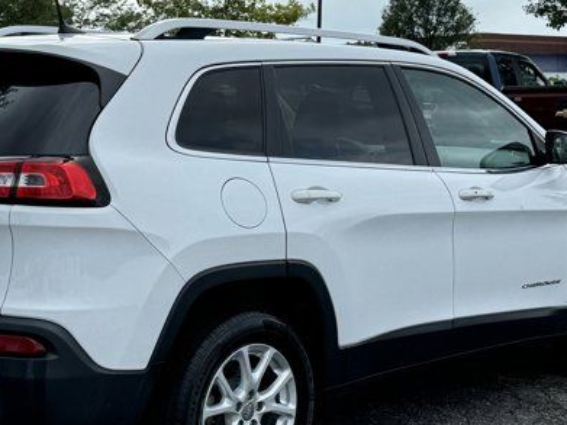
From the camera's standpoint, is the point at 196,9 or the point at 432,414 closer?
the point at 432,414

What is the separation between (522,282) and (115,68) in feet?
7.94

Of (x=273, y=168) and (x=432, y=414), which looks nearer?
(x=273, y=168)

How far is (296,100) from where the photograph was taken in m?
4.12

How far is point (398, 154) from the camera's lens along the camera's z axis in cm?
443

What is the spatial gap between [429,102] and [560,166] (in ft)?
3.35

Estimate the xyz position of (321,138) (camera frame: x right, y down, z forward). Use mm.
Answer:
(148, -292, 4135)

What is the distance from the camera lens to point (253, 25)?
4.22 metres

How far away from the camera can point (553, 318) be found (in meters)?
5.24

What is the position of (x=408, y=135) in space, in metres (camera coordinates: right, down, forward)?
(0.53, -0.33, 4.50)

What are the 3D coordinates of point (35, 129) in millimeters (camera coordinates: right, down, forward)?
(-810, -271, 3358)

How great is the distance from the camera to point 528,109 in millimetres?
13566

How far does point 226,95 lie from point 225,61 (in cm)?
13

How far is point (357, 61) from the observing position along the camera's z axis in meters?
4.45

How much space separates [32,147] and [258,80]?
3.30ft

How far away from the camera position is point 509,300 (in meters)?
4.94

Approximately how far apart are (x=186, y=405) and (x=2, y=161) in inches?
40.1

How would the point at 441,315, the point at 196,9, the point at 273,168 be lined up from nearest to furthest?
the point at 273,168 < the point at 441,315 < the point at 196,9

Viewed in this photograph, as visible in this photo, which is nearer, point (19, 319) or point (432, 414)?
point (19, 319)

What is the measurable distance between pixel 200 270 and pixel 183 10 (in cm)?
3757

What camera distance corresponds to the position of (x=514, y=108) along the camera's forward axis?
17.0 feet

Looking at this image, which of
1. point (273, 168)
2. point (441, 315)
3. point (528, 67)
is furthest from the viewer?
point (528, 67)

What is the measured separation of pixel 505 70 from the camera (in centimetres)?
1712
